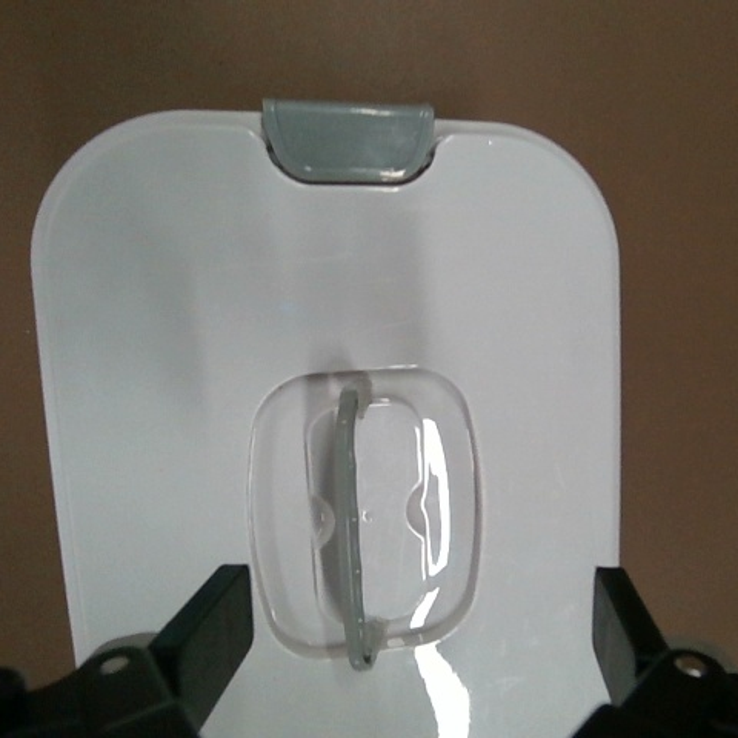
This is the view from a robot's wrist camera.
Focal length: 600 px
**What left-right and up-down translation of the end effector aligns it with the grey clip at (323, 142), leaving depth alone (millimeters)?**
41 to the left; 144 up

